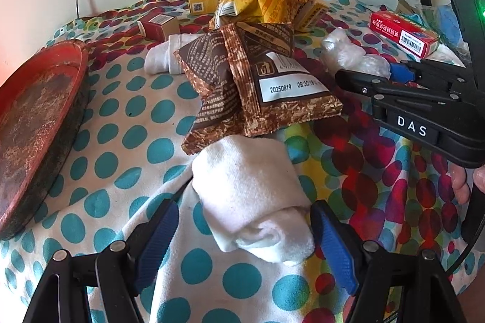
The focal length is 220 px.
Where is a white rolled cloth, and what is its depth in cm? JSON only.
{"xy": [251, 195], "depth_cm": 10.2}
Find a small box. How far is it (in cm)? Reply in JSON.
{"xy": [157, 26], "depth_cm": 23.7}
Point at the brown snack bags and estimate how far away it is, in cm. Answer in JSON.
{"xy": [255, 81], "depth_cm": 12.8}
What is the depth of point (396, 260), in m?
0.06
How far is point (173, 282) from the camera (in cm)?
10.3
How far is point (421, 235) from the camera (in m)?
0.12
